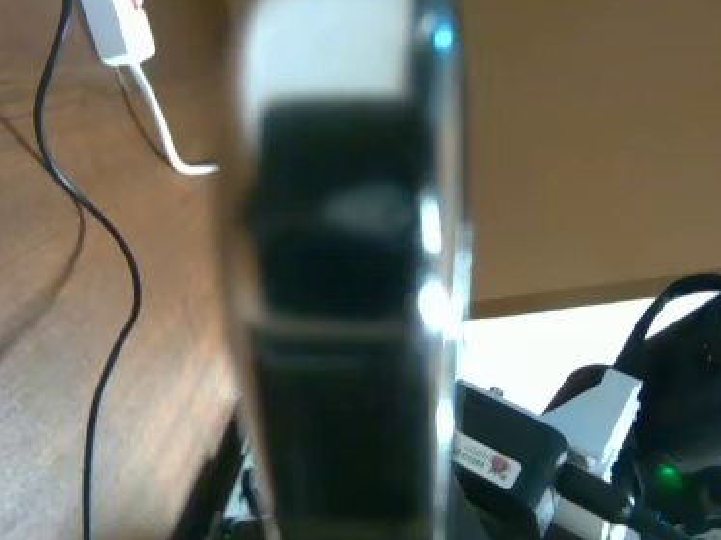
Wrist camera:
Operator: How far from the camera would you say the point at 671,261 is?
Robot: Estimated at 85.9 centimeters.
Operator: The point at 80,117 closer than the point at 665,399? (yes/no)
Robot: No.
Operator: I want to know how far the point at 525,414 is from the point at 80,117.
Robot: Roughly 38.4 centimeters.
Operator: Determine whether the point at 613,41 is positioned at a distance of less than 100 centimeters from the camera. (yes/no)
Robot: Yes.
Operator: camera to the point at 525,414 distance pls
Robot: Somewhere near 18.7 centimeters.
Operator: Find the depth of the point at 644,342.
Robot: I'd say 25.6 centimeters.
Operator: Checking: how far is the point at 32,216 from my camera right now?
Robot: 37.9 centimeters.
